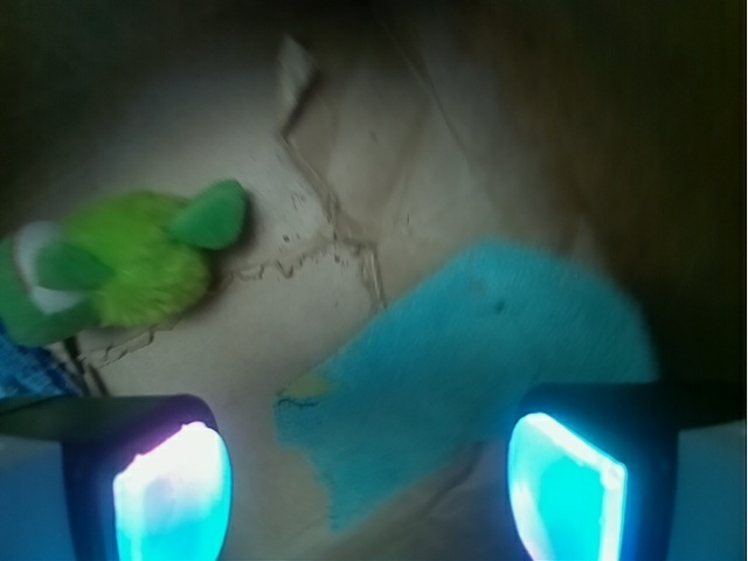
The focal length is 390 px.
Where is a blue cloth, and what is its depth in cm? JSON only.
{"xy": [433, 382], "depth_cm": 14.4}
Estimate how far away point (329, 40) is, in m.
0.136
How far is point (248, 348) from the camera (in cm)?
14.5
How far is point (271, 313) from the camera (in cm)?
14.6
